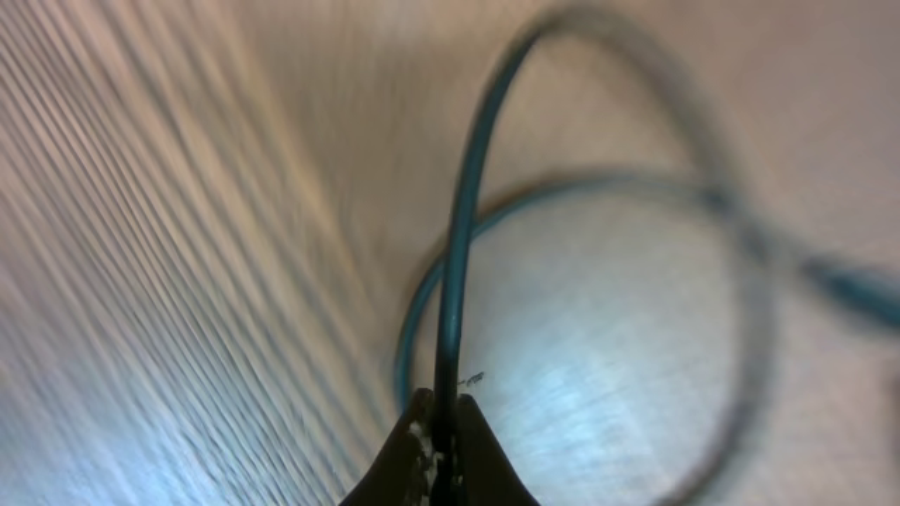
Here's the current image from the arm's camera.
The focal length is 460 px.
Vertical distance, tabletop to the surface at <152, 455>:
0 mm
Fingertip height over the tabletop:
39 mm
